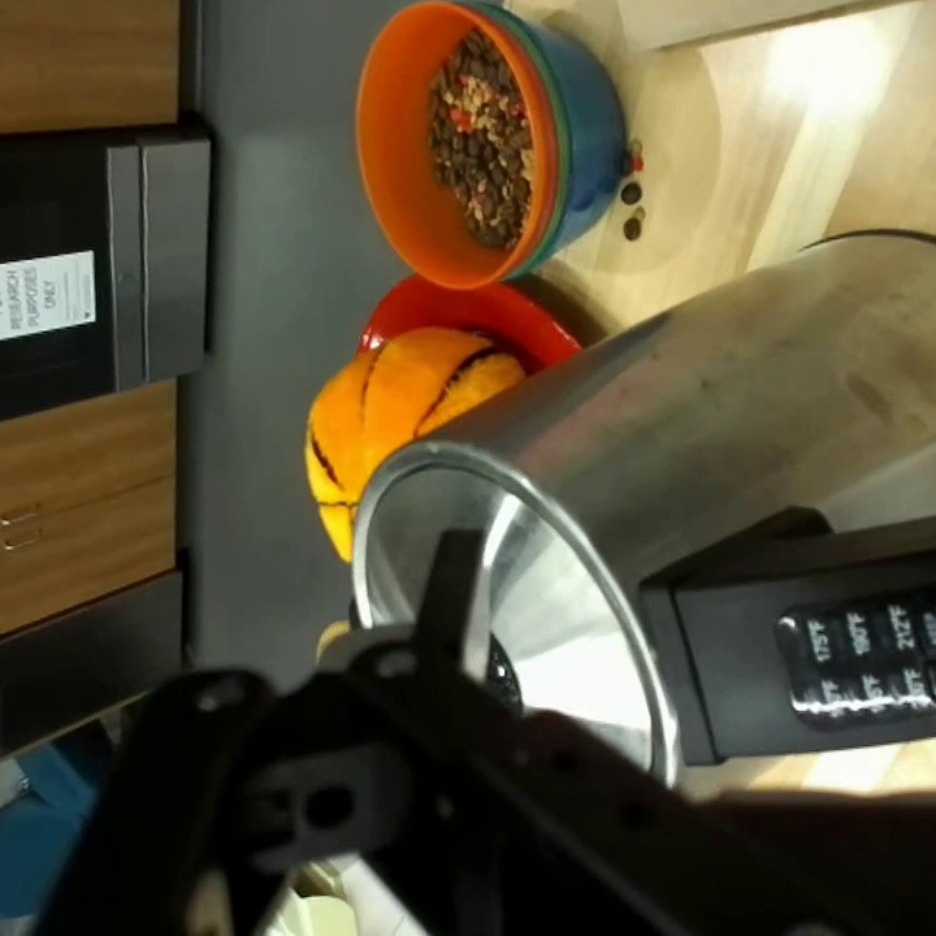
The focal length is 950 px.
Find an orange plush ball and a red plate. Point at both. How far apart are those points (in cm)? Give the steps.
Orange plush ball: at (441, 368), depth ≈ 47.5 cm
Red plate: at (493, 310), depth ≈ 50.0 cm
Offset across the image ≈ 4.1 cm
Depth offset = 50.0 - 47.5 = 2.5 cm
Straight-line distance = sqrt(offset across the image^2 + depth offset^2) = sqrt(4.1^2 + 2.5^2) = 4.8 cm
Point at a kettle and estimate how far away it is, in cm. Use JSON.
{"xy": [736, 485], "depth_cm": 23.3}
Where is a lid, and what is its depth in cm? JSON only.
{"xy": [557, 609], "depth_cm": 22.0}
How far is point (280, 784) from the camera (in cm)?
10.4
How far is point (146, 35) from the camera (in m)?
2.715
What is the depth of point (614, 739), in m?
0.215
